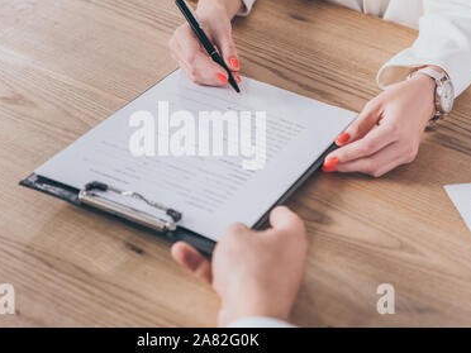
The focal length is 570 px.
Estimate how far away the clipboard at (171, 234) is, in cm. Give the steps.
Edge pixels: (18, 182), (329, 152)
Physical size ≈ 39.2 cm
Size in the image = √((329 − 18)² + (182 − 152)²) = 312 px
Depth = focal length × physical size ÷ size in the image = 570 × 39.2 ÷ 312 = 71.6 cm
